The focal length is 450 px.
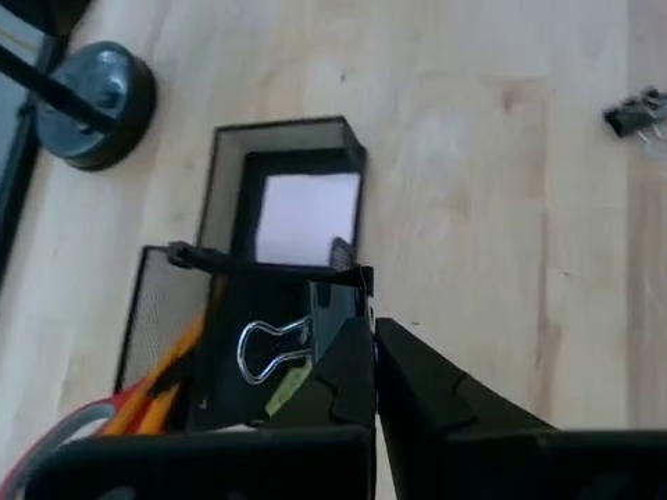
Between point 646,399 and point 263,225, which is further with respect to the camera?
point 263,225

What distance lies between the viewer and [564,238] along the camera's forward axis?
0.938 feet

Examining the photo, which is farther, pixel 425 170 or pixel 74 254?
pixel 74 254

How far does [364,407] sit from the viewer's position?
0.064m

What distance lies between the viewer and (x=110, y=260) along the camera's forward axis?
0.407 m

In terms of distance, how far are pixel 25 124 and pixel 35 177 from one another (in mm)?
59

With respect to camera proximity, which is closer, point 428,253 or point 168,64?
point 428,253

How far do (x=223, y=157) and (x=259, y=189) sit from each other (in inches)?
1.50

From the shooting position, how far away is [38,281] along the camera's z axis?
43.1 centimetres

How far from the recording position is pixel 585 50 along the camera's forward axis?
0.311 meters

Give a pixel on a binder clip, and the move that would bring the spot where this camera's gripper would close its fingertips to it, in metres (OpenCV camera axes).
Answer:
(278, 343), offset (-0.048, 0.047, 0.212)

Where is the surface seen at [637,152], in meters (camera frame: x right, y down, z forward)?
(0.192, -0.062, 0.284)

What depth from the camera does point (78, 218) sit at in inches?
17.09

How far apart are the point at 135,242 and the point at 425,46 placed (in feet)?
0.978

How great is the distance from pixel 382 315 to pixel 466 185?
0.108 meters

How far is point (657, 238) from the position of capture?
0.268 meters

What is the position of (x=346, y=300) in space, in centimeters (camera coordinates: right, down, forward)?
(0.4, 1.4, 12.4)

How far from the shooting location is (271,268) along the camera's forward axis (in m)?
0.324
